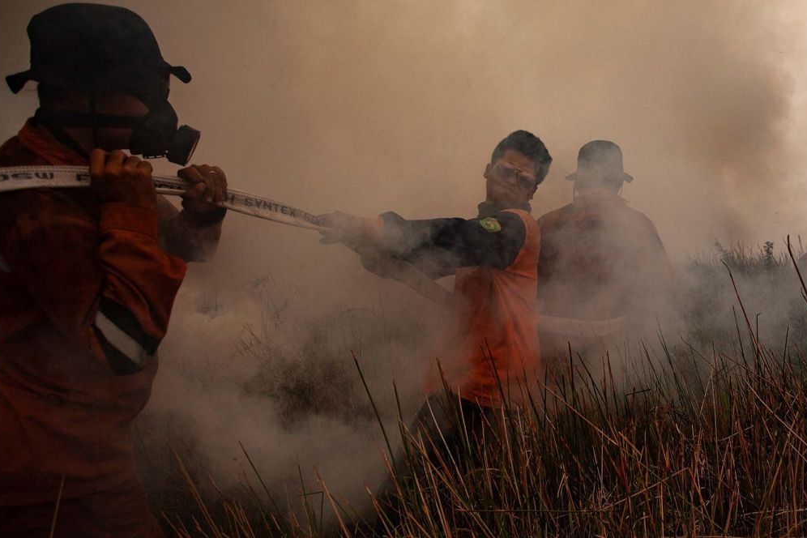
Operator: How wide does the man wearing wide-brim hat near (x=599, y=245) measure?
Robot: About 0.46 m.
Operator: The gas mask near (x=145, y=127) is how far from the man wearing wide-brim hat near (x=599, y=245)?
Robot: roughly 1.68 m
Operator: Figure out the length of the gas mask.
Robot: It comes to about 0.33 m.
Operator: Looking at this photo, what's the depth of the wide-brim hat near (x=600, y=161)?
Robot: 2.67 m, roughly.
